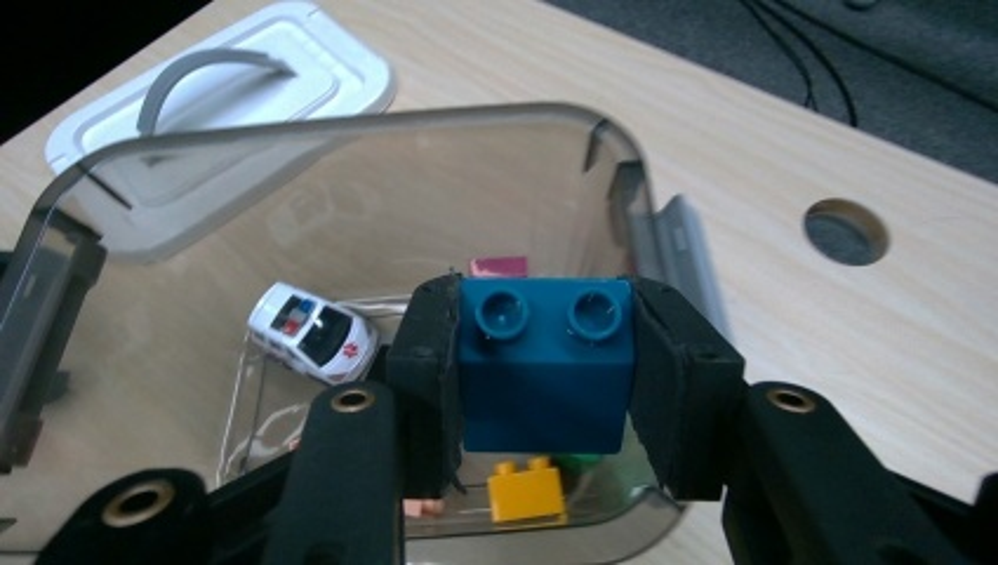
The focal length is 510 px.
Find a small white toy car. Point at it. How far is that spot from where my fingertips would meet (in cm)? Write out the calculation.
Where the fingertips would meet: pixel (538, 312), depth ≈ 11.2 cm
Small white toy car: pixel (307, 330), depth ≈ 26.3 cm
Ahead = object depth − fingertip depth = 26.3 − 11.2 = 15.1 cm
Right of the fingertips ≈ -10.7 cm
Down from the fingertips ≈ 1.9 cm
Distance = √(ahead² + right² + down²) = √(15.1² + (-10.7)² + 1.9²) = 18.6 cm
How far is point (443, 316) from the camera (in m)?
0.084
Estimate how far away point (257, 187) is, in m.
0.235
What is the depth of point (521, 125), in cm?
20.6
